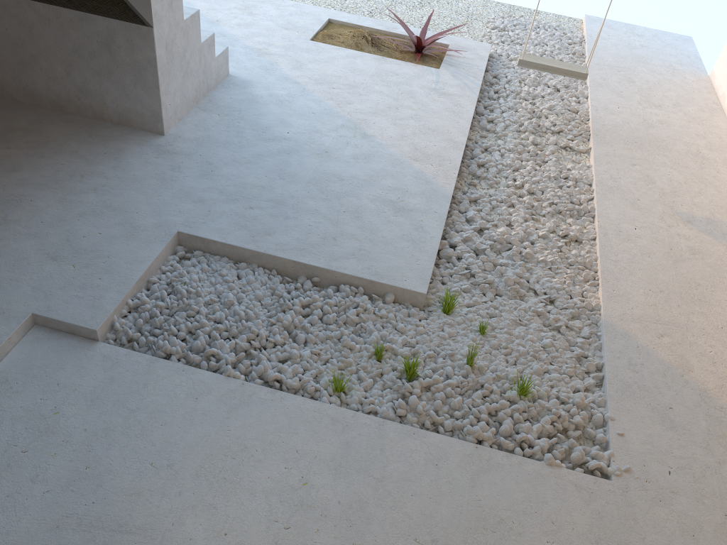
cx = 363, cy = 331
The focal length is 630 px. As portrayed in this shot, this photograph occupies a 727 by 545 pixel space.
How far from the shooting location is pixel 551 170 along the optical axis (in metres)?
3.97

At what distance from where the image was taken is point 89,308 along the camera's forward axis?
2.50m

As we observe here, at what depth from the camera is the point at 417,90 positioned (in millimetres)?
4378

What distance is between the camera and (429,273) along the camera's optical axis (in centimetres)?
293

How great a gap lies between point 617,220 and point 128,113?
2.82 metres

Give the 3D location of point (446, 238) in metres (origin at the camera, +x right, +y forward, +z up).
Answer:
(0.44, 3.28, 0.49)

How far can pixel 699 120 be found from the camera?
4770 mm

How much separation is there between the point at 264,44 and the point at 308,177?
1.83m

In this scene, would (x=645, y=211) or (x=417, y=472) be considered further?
(x=645, y=211)

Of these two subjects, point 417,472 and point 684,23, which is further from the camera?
point 684,23

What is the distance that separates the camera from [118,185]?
312 centimetres

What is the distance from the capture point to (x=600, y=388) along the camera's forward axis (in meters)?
2.70

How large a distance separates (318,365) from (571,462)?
105 centimetres

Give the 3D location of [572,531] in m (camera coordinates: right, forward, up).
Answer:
(0.71, 2.13, -0.68)

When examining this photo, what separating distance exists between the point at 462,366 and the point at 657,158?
261 centimetres

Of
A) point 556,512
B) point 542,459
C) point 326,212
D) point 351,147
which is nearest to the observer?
point 556,512

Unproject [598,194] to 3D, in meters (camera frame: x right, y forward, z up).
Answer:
(1.41, 3.77, 0.82)

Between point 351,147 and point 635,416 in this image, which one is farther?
point 351,147

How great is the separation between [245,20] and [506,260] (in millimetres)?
3155

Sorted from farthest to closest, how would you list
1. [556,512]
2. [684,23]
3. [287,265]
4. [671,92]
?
[684,23] → [671,92] → [287,265] → [556,512]

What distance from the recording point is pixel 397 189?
342 centimetres

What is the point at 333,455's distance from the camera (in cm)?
222

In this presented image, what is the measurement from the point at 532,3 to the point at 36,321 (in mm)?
8541
